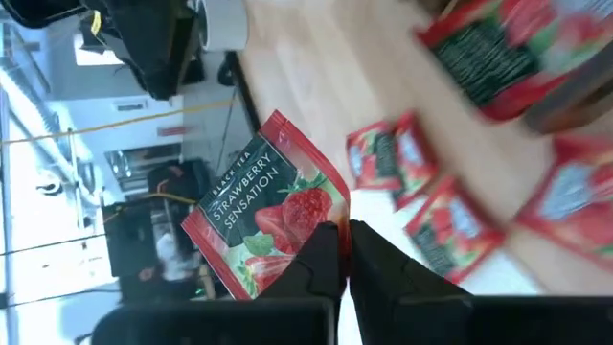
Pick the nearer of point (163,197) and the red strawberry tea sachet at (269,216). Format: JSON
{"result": "red strawberry tea sachet at (269,216)"}
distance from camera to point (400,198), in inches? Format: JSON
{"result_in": 11.2}
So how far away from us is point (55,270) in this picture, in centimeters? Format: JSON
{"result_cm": 304.6}
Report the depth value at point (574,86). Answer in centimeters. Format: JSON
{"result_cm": 11.5}
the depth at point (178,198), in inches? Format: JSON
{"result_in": 120.0}
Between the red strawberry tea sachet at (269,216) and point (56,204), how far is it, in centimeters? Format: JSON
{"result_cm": 429.2}
